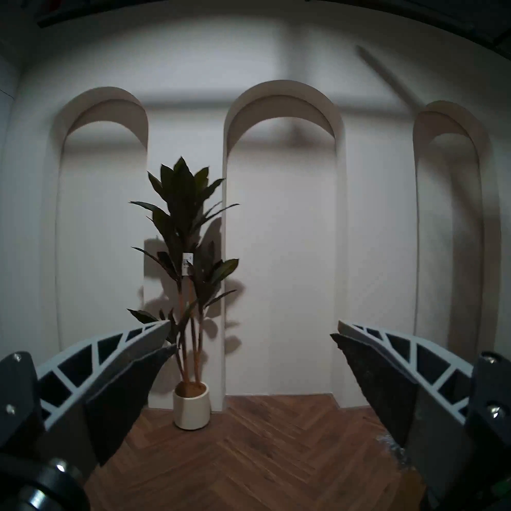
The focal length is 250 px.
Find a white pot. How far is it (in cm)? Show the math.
Position in the image: (191, 410)
Edge pixels: (173, 408), (210, 404)
Apparent size = √((210 − 173)² + (408 − 404)²) = 37 px
Real size ≈ 21.4 cm
Distance from the camera = focal length × real size / apparent size = 250 × 21.4 / 37 = 144.6 cm
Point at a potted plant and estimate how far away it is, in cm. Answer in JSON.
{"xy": [189, 261], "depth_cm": 137.7}
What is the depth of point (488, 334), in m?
1.68
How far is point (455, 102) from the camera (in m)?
1.60
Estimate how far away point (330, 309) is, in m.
1.77
